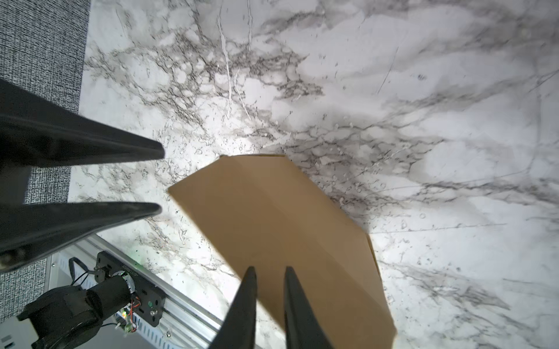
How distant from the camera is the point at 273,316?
0.290ft

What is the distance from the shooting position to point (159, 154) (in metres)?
0.11

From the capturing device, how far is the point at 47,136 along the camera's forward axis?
0.08m

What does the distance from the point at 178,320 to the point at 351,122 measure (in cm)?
45.4

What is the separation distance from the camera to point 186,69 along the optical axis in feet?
1.18

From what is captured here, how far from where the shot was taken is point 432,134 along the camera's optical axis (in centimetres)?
23.5

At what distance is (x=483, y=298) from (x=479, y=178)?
0.13 metres

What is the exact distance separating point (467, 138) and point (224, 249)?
28.6cm

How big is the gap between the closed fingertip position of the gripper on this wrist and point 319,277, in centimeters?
3.7

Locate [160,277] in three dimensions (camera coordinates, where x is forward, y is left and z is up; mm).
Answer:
(390, 223, -202)

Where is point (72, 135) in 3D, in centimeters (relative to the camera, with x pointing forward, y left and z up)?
(8.6, 8.8, 1.4)

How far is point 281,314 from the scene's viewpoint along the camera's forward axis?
0.293 feet

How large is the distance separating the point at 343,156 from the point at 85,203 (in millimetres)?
259

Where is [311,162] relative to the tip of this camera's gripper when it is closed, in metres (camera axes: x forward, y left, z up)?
(0.189, -0.056, 0.060)

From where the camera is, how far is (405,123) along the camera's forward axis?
0.800 ft

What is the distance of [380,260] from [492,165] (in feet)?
0.52

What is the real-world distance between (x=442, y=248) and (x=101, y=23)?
73.9 centimetres

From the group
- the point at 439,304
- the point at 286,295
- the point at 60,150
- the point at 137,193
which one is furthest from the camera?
the point at 137,193

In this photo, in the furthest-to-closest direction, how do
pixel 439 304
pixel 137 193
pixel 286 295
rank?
pixel 137 193
pixel 439 304
pixel 286 295

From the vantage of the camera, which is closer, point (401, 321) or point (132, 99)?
point (401, 321)

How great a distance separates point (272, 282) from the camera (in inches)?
3.93

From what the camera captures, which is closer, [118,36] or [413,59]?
[413,59]

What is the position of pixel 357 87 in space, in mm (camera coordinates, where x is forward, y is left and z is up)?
(262, -113, 103)

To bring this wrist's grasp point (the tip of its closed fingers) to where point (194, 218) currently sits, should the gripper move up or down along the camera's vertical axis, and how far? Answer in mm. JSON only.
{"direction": "up", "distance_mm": 25}

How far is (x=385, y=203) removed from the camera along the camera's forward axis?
0.25 m

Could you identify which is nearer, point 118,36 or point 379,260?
point 379,260

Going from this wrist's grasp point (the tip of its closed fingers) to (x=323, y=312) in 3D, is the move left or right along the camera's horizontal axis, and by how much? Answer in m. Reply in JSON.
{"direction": "right", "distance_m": 0.025}
